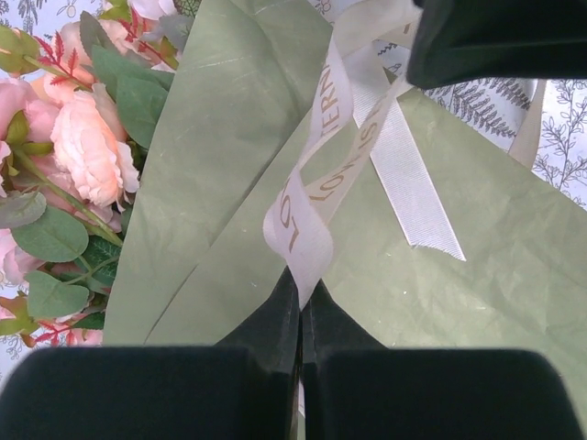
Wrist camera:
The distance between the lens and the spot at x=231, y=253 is 9 in.
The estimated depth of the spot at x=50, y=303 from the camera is 10 in.
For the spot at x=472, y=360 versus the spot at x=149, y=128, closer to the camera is the spot at x=472, y=360.
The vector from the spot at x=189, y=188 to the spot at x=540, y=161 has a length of 8 in.
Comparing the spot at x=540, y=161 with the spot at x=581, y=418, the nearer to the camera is the spot at x=581, y=418.
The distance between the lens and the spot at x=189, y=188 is 9 in.
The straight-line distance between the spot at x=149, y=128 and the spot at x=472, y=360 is 8 in.
